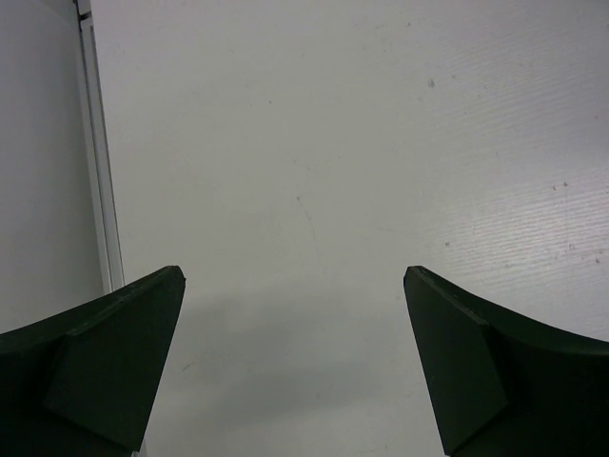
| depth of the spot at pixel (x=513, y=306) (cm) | 26 |
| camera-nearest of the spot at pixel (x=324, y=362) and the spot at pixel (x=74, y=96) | spot at pixel (x=324, y=362) |
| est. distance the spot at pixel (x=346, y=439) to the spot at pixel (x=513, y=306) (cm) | 16 |
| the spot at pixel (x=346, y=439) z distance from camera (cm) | 28 |
